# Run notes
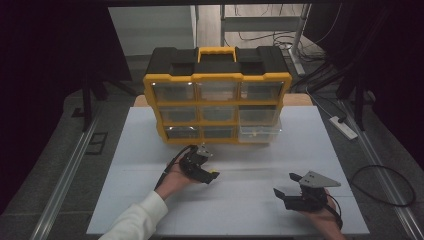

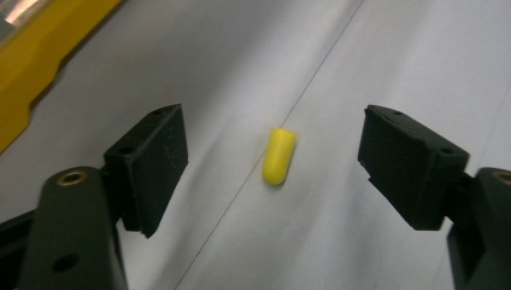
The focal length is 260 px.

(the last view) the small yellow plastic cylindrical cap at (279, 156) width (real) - 12 mm
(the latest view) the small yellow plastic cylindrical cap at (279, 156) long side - 26 mm
